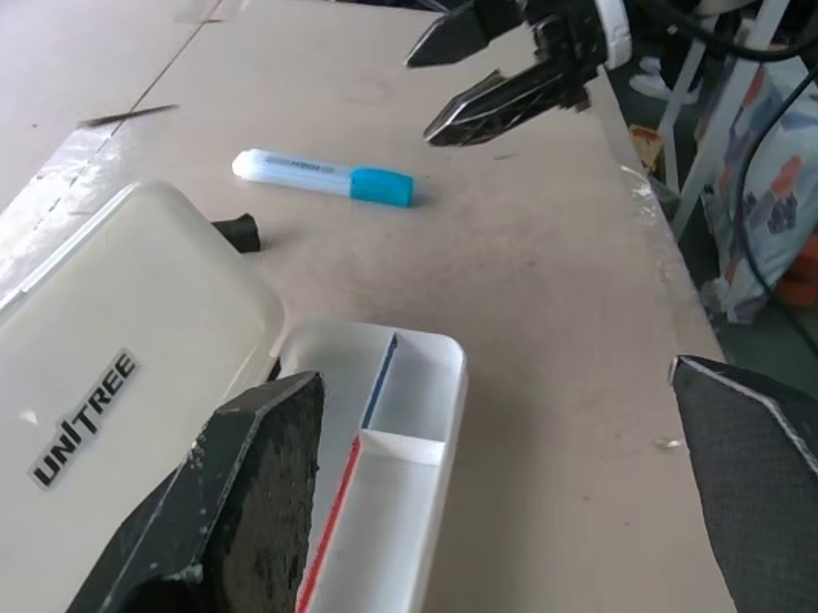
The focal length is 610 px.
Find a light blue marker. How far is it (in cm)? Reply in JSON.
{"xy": [363, 183], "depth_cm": 38.0}
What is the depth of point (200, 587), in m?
0.058
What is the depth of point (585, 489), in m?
0.254
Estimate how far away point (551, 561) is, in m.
0.229
